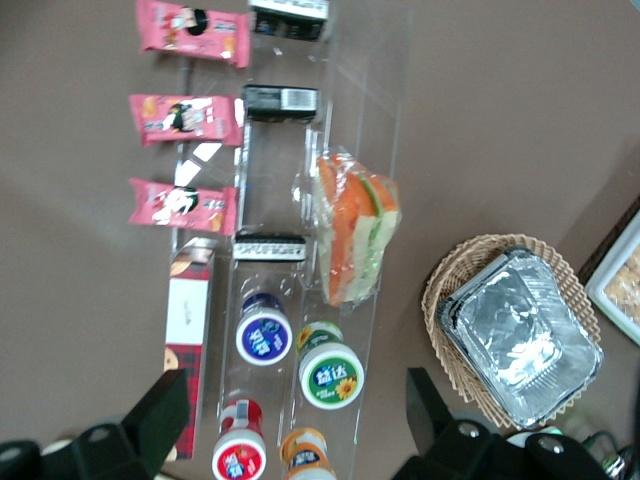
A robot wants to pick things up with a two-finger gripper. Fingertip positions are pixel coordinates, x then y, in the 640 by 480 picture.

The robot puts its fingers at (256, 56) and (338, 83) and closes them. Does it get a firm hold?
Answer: No

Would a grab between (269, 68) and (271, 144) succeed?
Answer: Yes

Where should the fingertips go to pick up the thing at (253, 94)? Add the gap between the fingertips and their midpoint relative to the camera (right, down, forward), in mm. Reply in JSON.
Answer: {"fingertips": [[279, 132], [280, 81]], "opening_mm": 51, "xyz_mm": [-47, -140, 402]}

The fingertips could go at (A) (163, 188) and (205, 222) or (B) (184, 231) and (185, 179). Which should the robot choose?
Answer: B

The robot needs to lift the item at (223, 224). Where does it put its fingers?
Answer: [[187, 234], [189, 177]]

